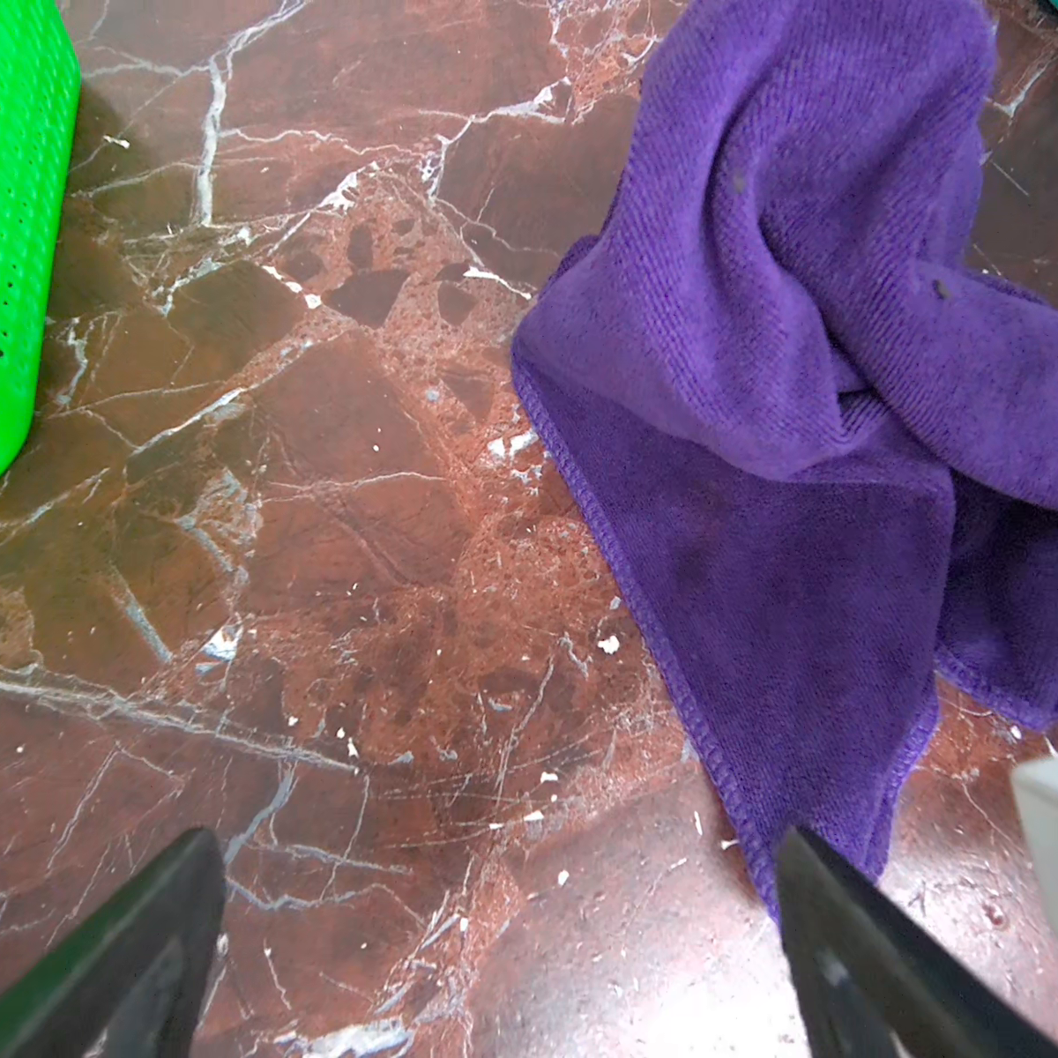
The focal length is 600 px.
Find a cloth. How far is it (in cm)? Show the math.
Position in the image: (882, 475)
Opposite edges: (644, 80), (1038, 725)
Apparent size = sqrt((1038 - 644)**2 + (725 - 80)**2) = 756 px
Physical size ~ 19.9 cm
Depth = focal length * physical size / apparent size = 600 * 19.9 / 756 = 15.8 cm
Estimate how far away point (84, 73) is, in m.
0.254
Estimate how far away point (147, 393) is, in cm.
21.4
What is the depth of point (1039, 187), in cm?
23.8
